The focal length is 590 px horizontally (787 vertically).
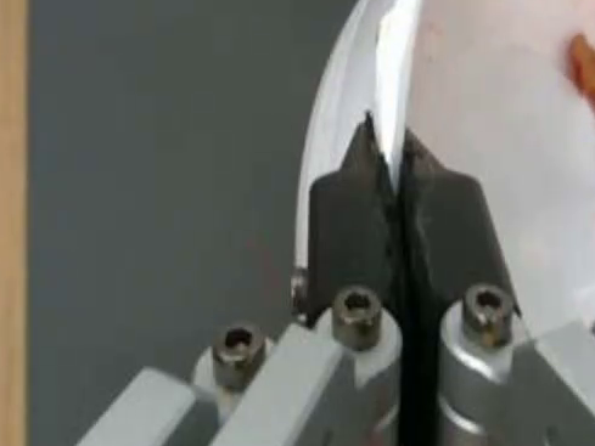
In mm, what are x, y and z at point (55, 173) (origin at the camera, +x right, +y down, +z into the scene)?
(-133, -21, 329)

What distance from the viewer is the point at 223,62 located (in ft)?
1.284

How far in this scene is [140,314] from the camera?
31.9 cm

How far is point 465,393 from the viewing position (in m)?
0.091

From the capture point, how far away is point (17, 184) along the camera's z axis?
1.053 feet

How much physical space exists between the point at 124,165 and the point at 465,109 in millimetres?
213

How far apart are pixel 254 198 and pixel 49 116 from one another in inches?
4.83

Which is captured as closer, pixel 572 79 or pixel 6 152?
pixel 572 79

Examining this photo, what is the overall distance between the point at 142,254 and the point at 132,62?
0.098 metres

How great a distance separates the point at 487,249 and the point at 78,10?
0.330 meters

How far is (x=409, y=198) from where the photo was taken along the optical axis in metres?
0.120

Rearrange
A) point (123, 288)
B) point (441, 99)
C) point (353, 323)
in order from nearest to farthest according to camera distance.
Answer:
point (353, 323) < point (441, 99) < point (123, 288)

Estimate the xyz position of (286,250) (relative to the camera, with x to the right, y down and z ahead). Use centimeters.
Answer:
(-0.6, 1.2, 36.0)

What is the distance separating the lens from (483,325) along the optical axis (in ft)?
0.298

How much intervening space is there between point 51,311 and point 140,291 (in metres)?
0.044

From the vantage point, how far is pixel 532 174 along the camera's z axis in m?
0.217

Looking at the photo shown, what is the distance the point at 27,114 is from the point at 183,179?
9.0 centimetres

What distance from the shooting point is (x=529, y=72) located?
0.213 m

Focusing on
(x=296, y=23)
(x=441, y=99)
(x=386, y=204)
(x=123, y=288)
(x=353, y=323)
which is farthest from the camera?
(x=296, y=23)

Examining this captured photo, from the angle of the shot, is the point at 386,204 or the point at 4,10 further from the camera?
the point at 4,10

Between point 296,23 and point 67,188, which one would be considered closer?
point 67,188

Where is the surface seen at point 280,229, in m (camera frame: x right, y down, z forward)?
(-0.010, 0.002, 0.364)

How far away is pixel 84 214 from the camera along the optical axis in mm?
327
